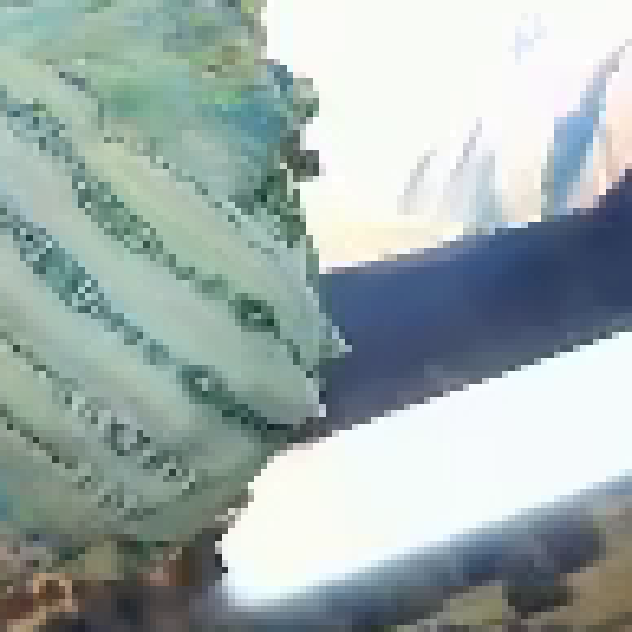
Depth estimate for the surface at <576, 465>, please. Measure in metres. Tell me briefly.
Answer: About 0.597 metres.
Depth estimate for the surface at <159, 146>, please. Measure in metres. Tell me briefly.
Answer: The surface at <159, 146> sits about 0.628 metres away.
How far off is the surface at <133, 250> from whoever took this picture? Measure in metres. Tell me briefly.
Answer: I'd estimate 0.579 metres.
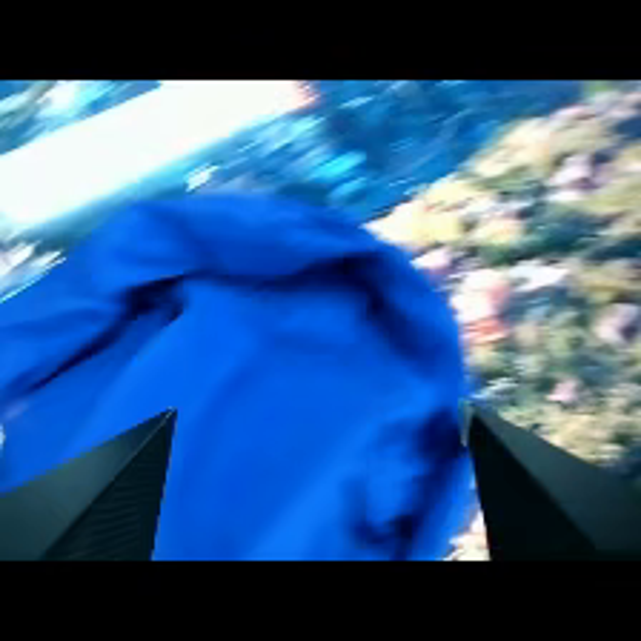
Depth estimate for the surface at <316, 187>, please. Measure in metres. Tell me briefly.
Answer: About 0.433 metres.
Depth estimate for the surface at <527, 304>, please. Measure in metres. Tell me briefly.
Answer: The surface at <527, 304> sits about 0.456 metres away.
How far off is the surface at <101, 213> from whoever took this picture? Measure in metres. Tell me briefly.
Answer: I'd estimate 0.404 metres.
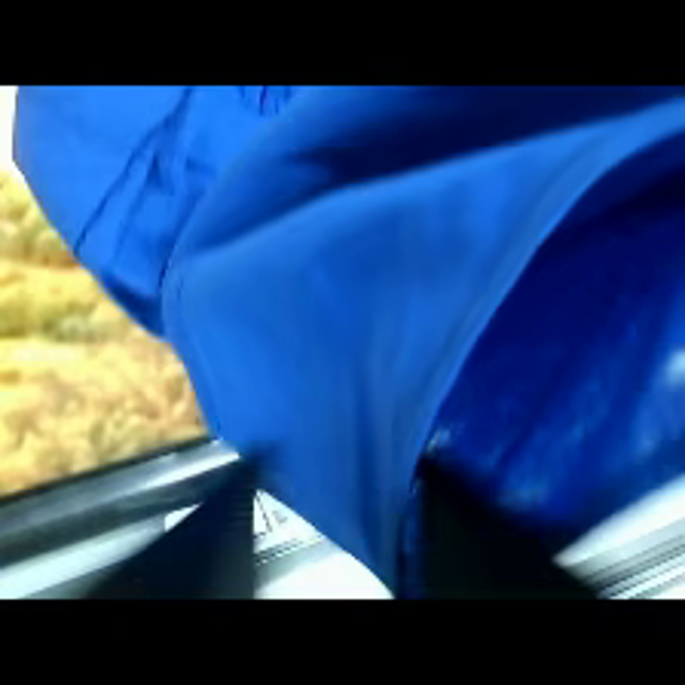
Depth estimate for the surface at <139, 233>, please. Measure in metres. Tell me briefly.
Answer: About 0.262 metres.
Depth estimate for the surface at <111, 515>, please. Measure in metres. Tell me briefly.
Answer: The surface at <111, 515> sits about 0.301 metres away.
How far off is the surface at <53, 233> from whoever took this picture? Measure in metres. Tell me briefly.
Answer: I'd estimate 0.261 metres.
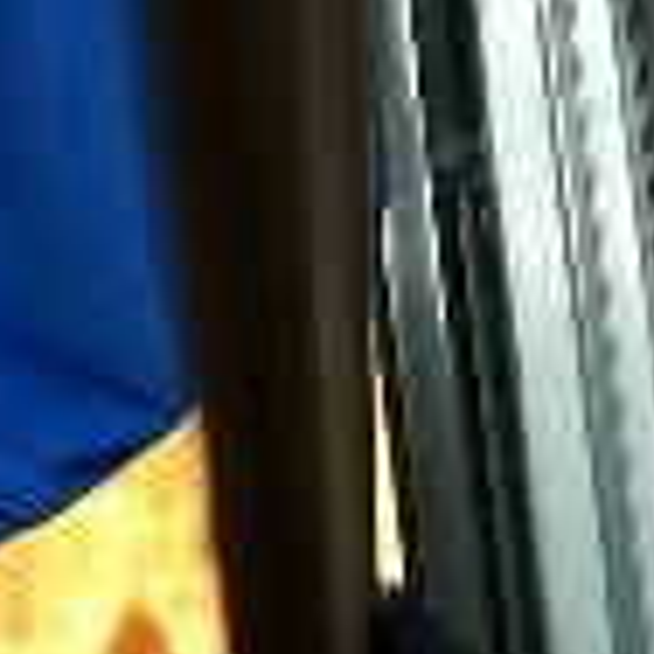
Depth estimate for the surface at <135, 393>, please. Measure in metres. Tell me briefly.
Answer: About 0.315 metres.
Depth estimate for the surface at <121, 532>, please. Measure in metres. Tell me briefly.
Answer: The surface at <121, 532> sits about 0.336 metres away.
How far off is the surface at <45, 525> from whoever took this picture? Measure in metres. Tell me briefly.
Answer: I'd estimate 0.330 metres.
